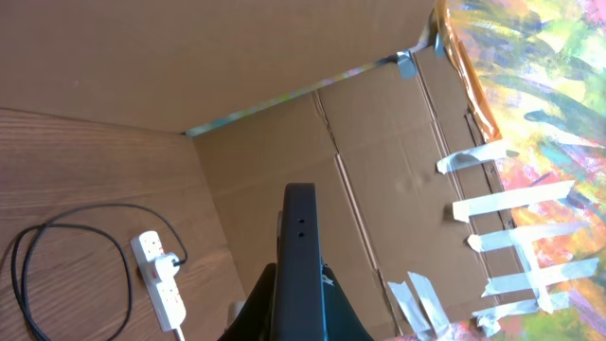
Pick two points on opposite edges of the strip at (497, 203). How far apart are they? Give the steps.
Actual size ≈ 33.8 cm
Endpoints: (452, 214), (571, 187)
Size in pixels = √((571 - 452)² + (214 - 187)²) = 122 px
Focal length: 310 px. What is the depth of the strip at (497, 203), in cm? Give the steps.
Depth = focal length × actual size / size in pixels = 310 × 33.8 / 122 = 85.9 cm
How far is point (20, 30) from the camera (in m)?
0.347
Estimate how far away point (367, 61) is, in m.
0.880
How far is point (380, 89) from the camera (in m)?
0.936
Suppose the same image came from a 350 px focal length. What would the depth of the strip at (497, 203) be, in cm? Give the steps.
Depth = focal length × actual size / size in pixels = 350 × 33.8 / 122 = 97.0 cm
